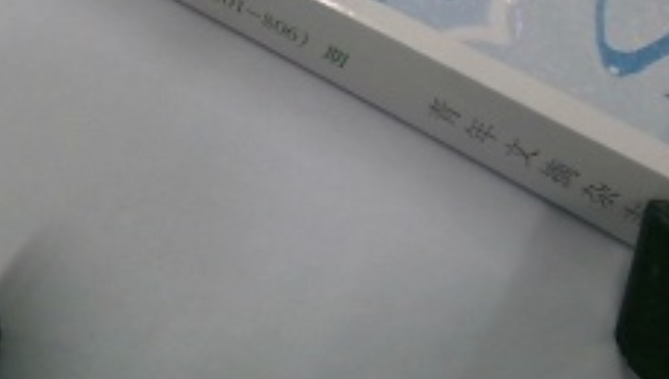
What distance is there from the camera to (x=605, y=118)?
86 millimetres

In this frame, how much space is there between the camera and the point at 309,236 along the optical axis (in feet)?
0.335

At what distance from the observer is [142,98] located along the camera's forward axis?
108 mm

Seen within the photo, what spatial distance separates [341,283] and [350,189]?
0.016 m

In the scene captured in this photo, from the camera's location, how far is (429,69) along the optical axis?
8.7 cm

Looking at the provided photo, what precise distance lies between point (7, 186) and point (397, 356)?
68 millimetres

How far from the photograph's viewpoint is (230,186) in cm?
10.4

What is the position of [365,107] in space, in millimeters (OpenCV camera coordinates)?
(5, -14, 108)

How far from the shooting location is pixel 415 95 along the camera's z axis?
9.2 cm

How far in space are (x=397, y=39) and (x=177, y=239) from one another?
0.148 ft

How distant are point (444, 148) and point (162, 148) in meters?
0.046

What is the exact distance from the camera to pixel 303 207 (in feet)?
0.340

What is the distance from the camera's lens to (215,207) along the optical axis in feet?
0.336

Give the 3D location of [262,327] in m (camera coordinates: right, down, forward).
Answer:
(-0.011, 0.021, 0.096)

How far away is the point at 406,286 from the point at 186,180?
3.9 centimetres

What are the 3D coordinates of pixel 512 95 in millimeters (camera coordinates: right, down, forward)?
(22, -12, 85)

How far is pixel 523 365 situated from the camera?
0.323ft

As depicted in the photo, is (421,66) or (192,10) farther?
(192,10)

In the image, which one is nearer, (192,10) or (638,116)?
(638,116)

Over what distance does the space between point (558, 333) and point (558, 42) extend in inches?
1.72
